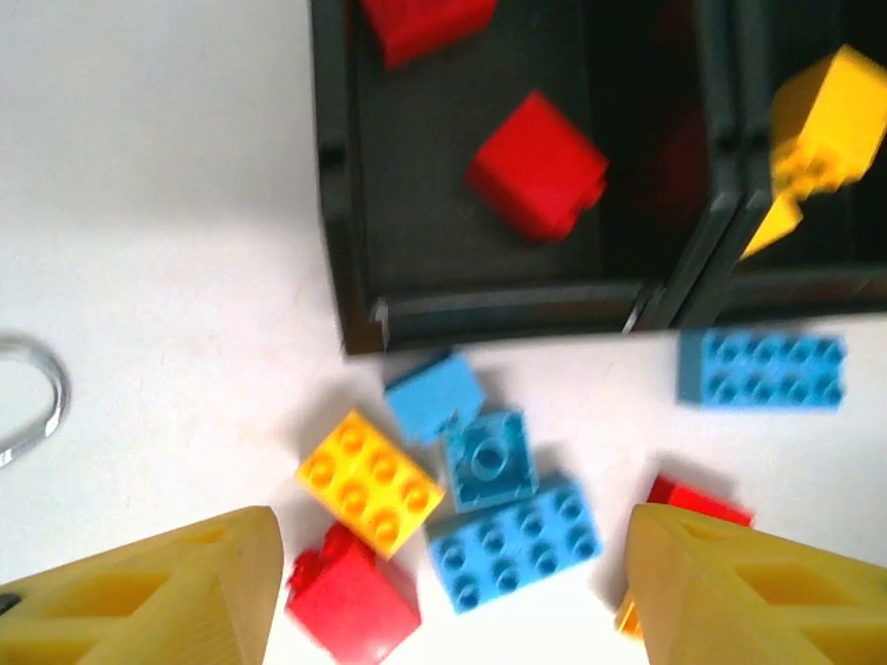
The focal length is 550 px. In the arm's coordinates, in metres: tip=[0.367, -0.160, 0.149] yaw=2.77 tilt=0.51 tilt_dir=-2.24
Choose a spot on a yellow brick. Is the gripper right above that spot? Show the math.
Yellow brick: at (370, 485)
Spot straight below the gripper: (408, 442)
Gap right in the picture ≈ -0.013 m
Gap up in the picture ≈ -0.018 m
Picture right, in the arm's axes = (cos(yaw), sin(yaw)) = (cos(2.77), sin(2.77)) = (-0.932, 0.363)
Picture up, in the arm's axes = (-sin(yaw), cos(yaw)) = (-0.363, -0.932)
Move = gap right × picture right + gap up × picture up = -0.013 × (-0.932, 0.363) + (-0.018) × (-0.363, -0.932) = (0.019, 0.012) m
New position = tip + move = (0.367, -0.160) + (0.019, 0.012) = (0.386, -0.148) m
Distance to move = √(0.019² + 0.012²) = 0.022 m
Lined up (within 0.02 m)? 0.022 ≥ 0.02, so no
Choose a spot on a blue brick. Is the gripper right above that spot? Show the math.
Blue brick: at (731, 367)
Spot straight below the gripper: (408, 442)
Gap right in the picture ≈ 0.133 m
Gap up in the picture ≈ 0.023 m
Picture right, in the arm's axes = (cos(yaw), sin(yaw)) = (cos(2.77), sin(2.77)) = (-0.932, 0.363)
Picture up, in the arm's axes = (-sin(yaw), cos(yaw)) = (-0.363, -0.932)
Move = gap right × picture right + gap up × picture up = 0.133 × (-0.932, 0.363) + 0.023 × (-0.363, -0.932) = (-0.132, 0.027) m
New position = tip + move = (0.367, -0.160) + (-0.132, 0.027) = (0.235, -0.133) m
Distance to move = √((-0.132)² + 0.027²) = 0.135 m
Lined up (within 0.02 m)? 0.135 ≥ 0.02, so no
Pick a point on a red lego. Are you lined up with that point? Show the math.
Red lego: at (537, 169)
Spot straight below the gripper: (408, 442)
Gap right in the picture ≈ 0.047 m
Gap up in the picture ≈ 0.097 m
Picture right, in the arm's axes = (cos(yaw), sin(yaw)) = (cos(2.77), sin(2.77)) = (-0.932, 0.363)
Picture up, in the arm's axes = (-sin(yaw), cos(yaw)) = (-0.363, -0.932)
Move = gap right × picture right + gap up × picture up = 0.047 × (-0.932, 0.363) + 0.097 × (-0.363, -0.932) = (-0.079, -0.073) m
New position = tip + move = (0.367, -0.160) + (-0.079, -0.073) = (0.288, -0.233) m
Distance to move = √((-0.079)² + (-0.073)²) = 0.108 m
Lined up (within 0.02 m)? 0.108 ≥ 0.02, so no
